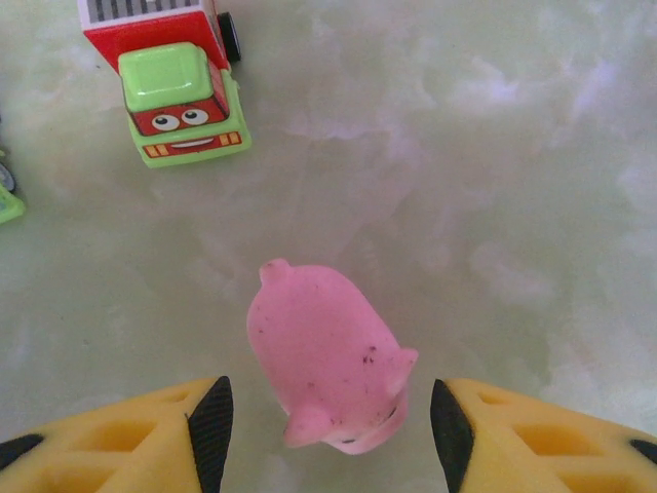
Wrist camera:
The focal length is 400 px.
Cropping in from just one edge, from which edge, bottom or top, would the pink pig toy survive longer than the green-and-red toy truck?
top

If the green-and-red toy truck got shoved toward the pink pig toy, would it move to the right from the camera's view?
yes

I want a half-size crop that includes the green-and-red toy truck. Which half do I discard, left or right?
right

